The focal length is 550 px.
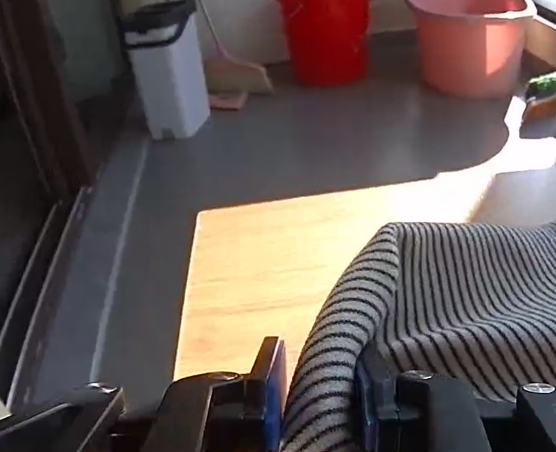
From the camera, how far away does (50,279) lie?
1072 mm

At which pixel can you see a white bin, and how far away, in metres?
[166,68], 1.515 metres

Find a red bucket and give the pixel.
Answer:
(325, 31)

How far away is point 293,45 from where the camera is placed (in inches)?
71.46

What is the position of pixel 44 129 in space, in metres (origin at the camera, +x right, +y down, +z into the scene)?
(-0.551, -0.223, 1.210)

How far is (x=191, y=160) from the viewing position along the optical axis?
1528 millimetres

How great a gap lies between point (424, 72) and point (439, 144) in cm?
43.4

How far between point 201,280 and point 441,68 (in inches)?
62.04

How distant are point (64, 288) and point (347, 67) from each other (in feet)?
3.915

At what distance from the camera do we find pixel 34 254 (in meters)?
1.150

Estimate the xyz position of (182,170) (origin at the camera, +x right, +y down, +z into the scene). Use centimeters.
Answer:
(-26.1, -15.0, 148.8)

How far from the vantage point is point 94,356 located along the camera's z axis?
937 mm

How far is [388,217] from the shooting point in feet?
0.945

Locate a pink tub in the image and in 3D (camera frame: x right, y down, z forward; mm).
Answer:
[469, 38], at (569, -560, 1521)

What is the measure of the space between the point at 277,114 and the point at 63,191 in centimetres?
71.6

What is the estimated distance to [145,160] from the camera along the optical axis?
1.552m

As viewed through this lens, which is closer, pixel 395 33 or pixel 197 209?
pixel 197 209

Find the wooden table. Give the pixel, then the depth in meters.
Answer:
(259, 253), 0.280 meters

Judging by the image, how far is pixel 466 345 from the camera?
14.6cm

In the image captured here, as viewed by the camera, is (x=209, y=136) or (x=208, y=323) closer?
(x=208, y=323)

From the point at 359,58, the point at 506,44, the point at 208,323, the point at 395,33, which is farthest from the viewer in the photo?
the point at 395,33
